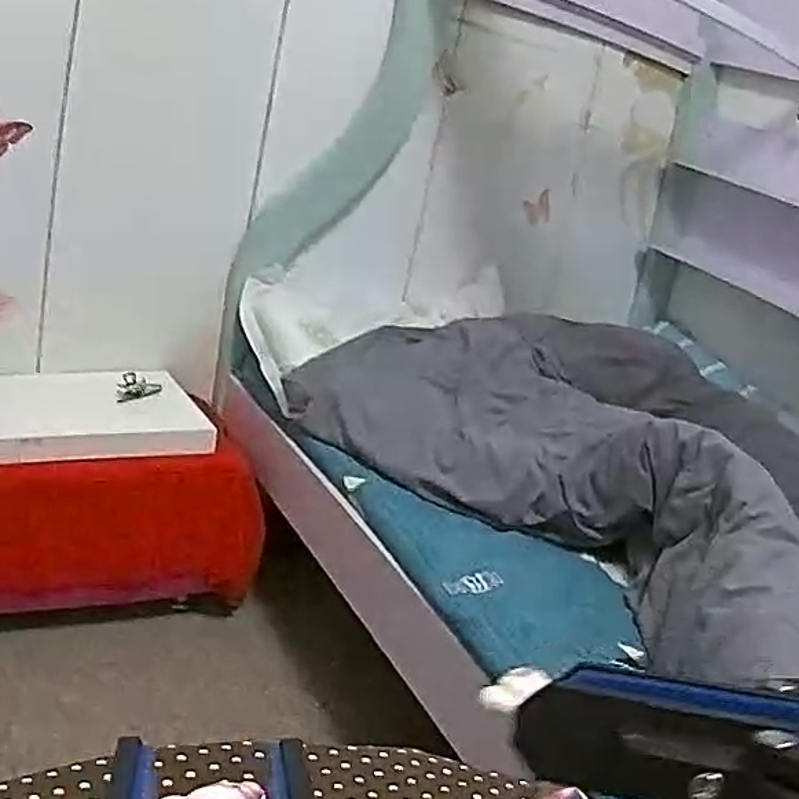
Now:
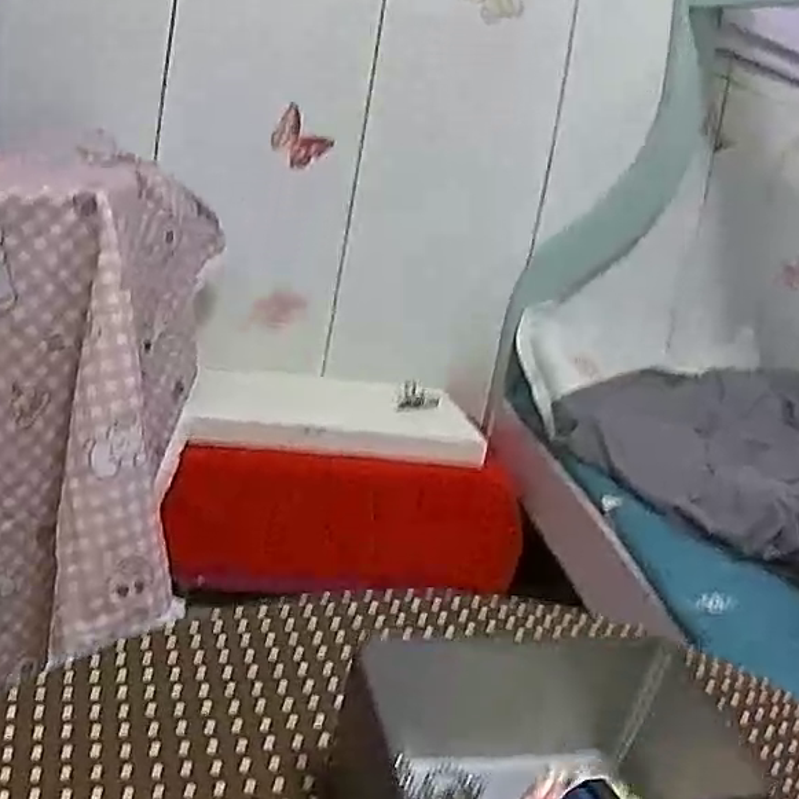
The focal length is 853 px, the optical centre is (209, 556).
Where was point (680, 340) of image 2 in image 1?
[417, 290]
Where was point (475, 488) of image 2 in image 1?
[207, 479]
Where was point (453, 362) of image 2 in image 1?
[174, 341]
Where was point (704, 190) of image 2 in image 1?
[437, 135]
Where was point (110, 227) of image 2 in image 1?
out of view
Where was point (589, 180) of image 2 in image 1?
[310, 137]
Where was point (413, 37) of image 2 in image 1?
[116, 5]
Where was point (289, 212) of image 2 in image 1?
out of view
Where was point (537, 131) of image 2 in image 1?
[252, 91]
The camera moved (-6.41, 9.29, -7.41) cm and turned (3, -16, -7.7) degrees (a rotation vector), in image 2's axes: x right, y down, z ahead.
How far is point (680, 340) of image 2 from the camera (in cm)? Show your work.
Same point in image 1: (417, 290)
Lens distortion: too large to triangulate
Depth ≈ 168.0 cm
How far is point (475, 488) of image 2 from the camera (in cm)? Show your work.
Same point in image 1: (207, 479)
Lens distortion: too large to triangulate
Depth ≈ 149.9 cm
